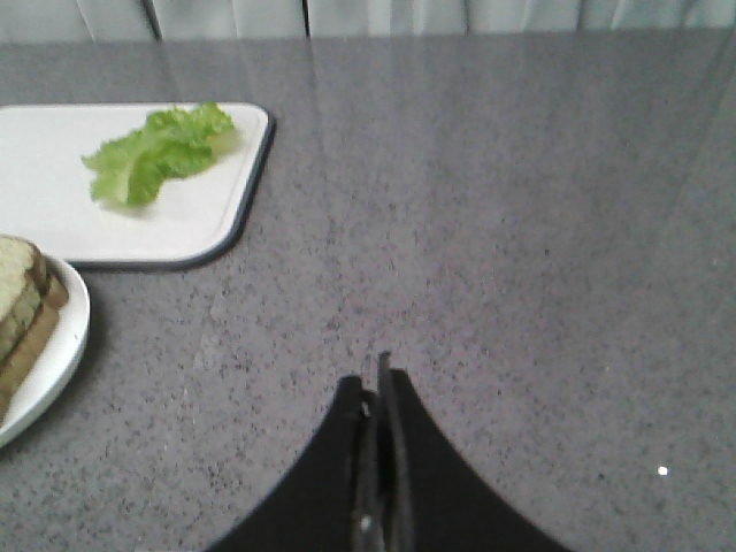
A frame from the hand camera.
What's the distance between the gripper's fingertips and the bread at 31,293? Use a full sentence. Measured at the fingertips, my distance to the bread at 31,293 is 0.32m.
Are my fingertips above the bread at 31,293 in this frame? No.
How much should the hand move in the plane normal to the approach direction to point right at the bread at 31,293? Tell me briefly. Move the gripper 0.21m to the left and 0.07m down.
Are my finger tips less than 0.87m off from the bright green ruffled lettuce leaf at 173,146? yes
